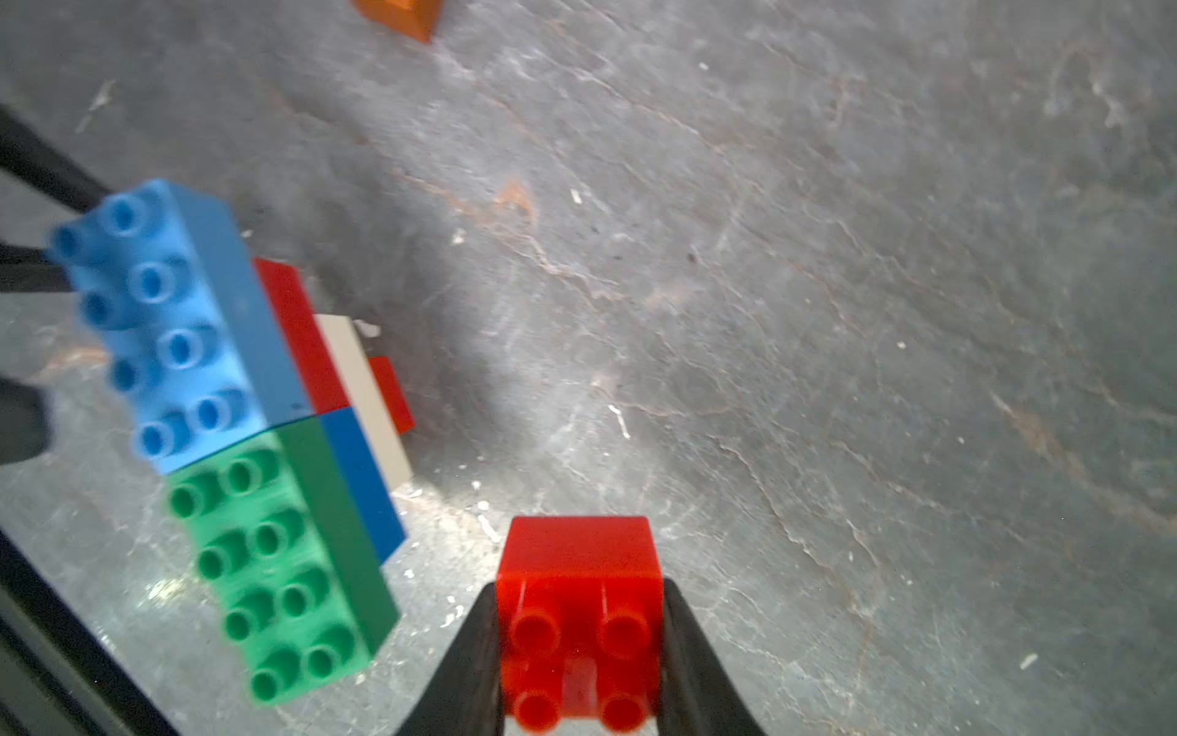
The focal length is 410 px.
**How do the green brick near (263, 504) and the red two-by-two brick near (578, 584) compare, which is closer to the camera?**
the red two-by-two brick

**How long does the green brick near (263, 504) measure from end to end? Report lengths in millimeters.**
about 61 mm

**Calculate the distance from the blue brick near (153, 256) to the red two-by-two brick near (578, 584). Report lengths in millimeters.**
about 125 mm

